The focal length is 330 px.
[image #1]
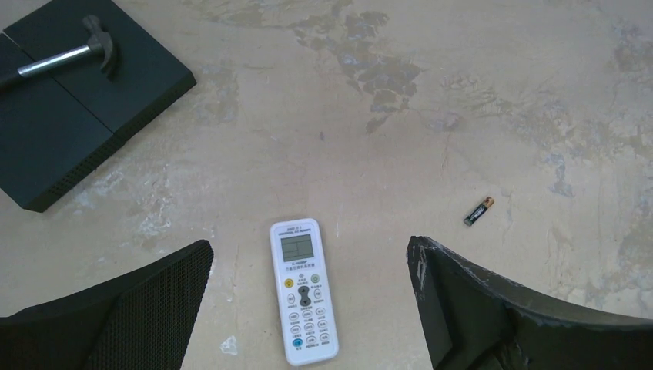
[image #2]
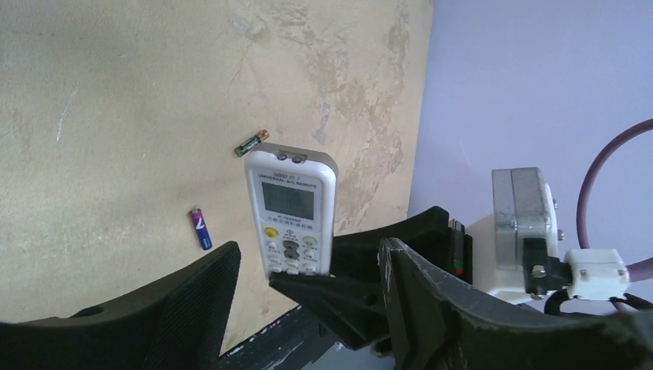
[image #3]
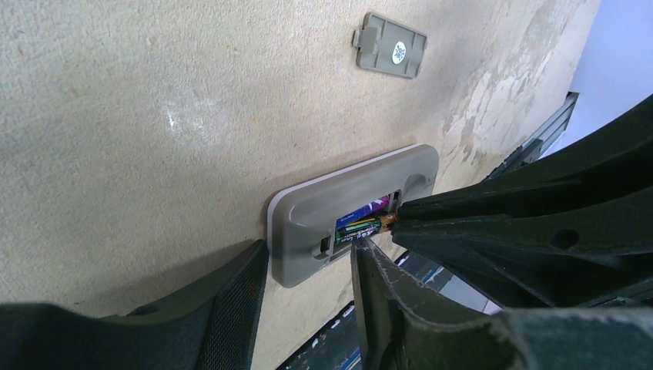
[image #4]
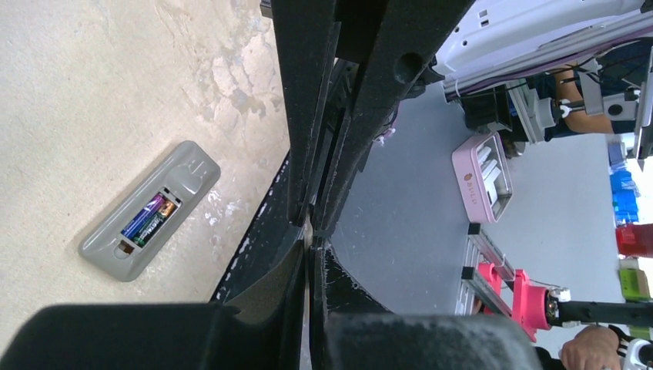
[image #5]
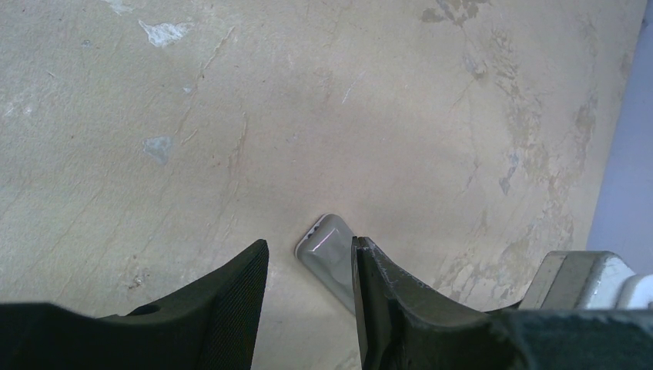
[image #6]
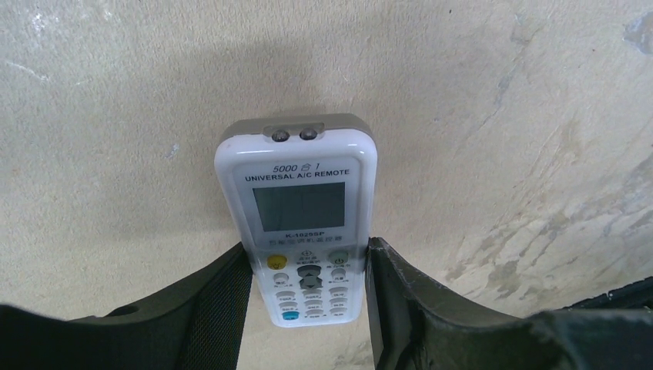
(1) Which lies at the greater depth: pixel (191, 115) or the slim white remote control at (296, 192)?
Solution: pixel (191, 115)
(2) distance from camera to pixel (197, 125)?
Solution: 0.128 m
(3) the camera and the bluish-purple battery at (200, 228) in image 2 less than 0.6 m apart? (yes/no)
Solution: yes
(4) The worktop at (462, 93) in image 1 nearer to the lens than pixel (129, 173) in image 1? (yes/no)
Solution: no
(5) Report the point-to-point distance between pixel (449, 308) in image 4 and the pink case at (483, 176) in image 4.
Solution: 0.310 m
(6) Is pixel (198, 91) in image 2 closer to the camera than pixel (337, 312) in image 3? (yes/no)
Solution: no
